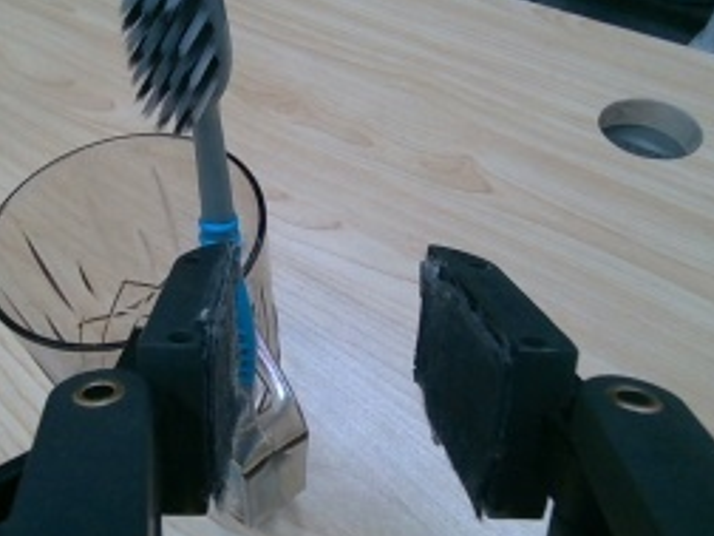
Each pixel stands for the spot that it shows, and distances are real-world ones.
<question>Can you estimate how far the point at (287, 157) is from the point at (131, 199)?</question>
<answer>Approximately 0.140 m</answer>
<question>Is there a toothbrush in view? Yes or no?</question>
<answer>Yes</answer>
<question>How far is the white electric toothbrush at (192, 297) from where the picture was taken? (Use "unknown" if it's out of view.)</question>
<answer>unknown</answer>
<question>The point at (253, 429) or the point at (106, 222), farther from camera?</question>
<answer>The point at (106, 222)</answer>
